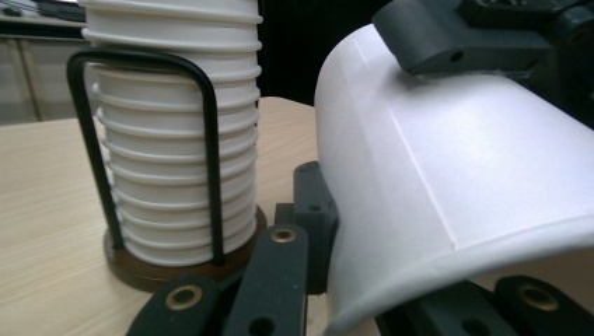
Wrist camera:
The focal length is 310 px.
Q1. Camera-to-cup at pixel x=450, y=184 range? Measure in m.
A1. 0.061 m

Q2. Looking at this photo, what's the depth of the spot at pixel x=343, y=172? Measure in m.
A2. 0.087 m

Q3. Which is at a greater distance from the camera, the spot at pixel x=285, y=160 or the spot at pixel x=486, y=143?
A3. the spot at pixel x=285, y=160

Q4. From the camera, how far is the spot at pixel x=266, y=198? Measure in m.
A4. 0.282 m

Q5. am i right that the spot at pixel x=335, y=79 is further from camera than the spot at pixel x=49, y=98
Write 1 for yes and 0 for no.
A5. 0

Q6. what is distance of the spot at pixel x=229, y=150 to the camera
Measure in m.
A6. 0.161 m

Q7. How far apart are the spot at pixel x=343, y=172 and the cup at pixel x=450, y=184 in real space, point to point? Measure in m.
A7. 0.032 m

